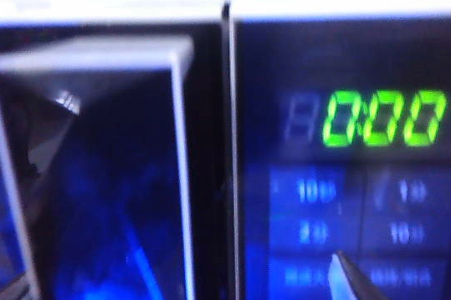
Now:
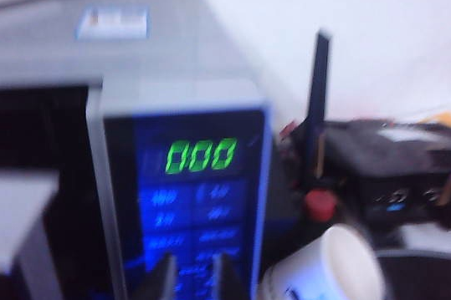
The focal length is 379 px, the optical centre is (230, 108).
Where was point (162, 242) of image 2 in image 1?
[305, 277]
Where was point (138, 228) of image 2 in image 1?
[268, 242]
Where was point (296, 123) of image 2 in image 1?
hidden
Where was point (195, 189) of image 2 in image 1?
[371, 180]
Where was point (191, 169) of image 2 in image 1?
[368, 140]
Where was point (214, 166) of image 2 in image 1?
[409, 140]
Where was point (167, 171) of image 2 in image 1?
[327, 141]
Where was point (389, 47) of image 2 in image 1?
out of view
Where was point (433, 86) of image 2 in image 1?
out of view
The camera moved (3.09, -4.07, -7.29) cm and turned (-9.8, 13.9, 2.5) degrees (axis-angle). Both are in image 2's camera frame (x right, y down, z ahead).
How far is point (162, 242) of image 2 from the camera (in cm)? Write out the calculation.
In image 1: (305, 277)
Lens distortion: small
With the camera's turn undone = (305, 277) rotated by (9.8, -13.9, -2.5) degrees = (216, 200)
Parallax in x = 216 − 162 = 54 px
Pixels from centre = 216 − 230 = -14 px
Depth = (focal length × move right − pixels from centre × move ahead) / parallax = (379 × 3.09 − (-14) × (-7.29)) / 54 = (1171.11 − 102.06) / 54 = 1069.05 / 54 = 19.8 cm
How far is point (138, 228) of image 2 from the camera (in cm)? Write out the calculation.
In image 1: (268, 242)
Lens distortion: small
With the camera's turn undone = (268, 242) rotated by (9.8, -13.9, -2.5) degrees = (180, 173)
Parallax in y = 173 − 228 = -55 px
Pixels from centre = 173 − 108 = 65 px
Depth = (focal length × move down − pixels from centre × move ahead) / parallax = (379 × (-4.07) − 65 × (-7.29)) / (-55) = (-1542.53 − (-473.85)) / (-55) = -1068.68 / (-55) = 19.4 cm
